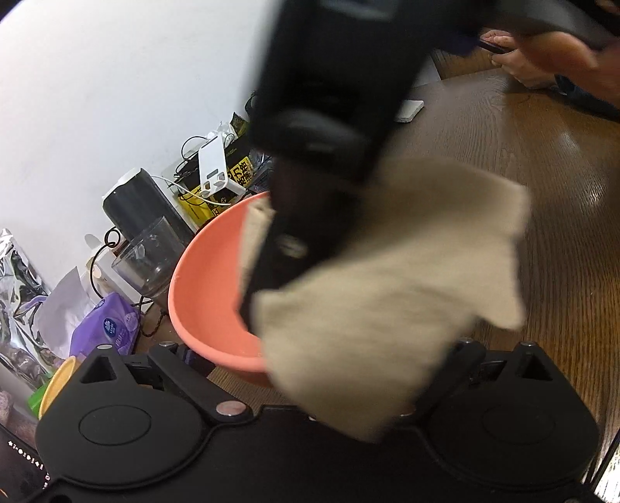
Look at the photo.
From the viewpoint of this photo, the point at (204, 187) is 49 centimetres away.
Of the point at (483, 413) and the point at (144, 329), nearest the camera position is the point at (483, 413).
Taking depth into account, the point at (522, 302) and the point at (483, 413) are 11 centimetres apart.
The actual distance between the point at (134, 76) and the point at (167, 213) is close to 41 centimetres.
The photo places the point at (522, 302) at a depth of 13 centimetres.
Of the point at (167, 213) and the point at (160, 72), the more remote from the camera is the point at (160, 72).
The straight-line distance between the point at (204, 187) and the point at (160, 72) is 32 centimetres.
